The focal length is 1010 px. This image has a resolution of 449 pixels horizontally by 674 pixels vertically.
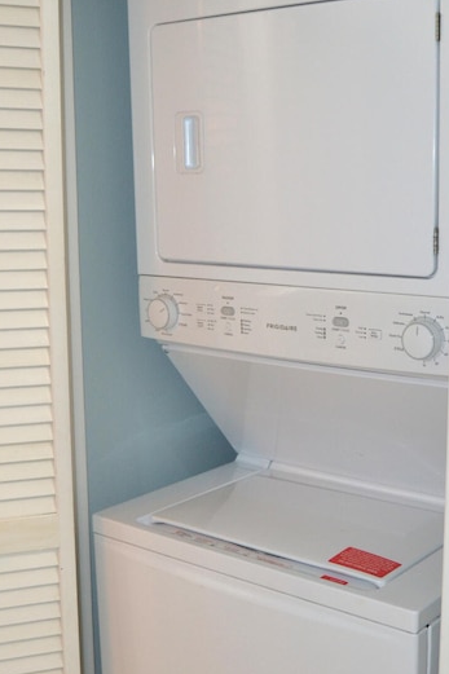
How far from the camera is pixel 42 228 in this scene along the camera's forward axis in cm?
190

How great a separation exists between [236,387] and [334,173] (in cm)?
59

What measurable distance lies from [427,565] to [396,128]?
0.73 m

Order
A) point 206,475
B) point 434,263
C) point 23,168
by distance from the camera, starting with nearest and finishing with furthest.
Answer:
1. point 434,263
2. point 23,168
3. point 206,475

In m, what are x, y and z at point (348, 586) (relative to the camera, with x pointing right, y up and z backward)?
(0.20, -0.41, -1.64)

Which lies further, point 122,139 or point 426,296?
point 122,139

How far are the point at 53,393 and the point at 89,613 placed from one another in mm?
537

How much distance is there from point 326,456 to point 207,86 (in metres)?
0.77

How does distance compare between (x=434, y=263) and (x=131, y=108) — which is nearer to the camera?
(x=434, y=263)

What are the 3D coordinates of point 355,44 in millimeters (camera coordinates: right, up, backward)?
(208, 464, -1605)

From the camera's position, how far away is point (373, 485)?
6.60ft

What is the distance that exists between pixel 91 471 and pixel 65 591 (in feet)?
0.87

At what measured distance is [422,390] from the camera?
1.72 meters

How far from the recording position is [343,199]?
5.46 feet

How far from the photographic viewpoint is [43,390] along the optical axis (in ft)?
6.36

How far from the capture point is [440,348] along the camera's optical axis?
5.19ft

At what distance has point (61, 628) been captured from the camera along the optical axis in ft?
6.60

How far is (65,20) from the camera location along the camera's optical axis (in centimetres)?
203

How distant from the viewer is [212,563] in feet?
5.95

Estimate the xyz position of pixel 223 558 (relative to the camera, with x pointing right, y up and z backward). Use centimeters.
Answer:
(0, -39, -179)

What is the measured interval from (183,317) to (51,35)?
574mm

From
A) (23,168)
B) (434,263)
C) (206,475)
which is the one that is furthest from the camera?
(206,475)
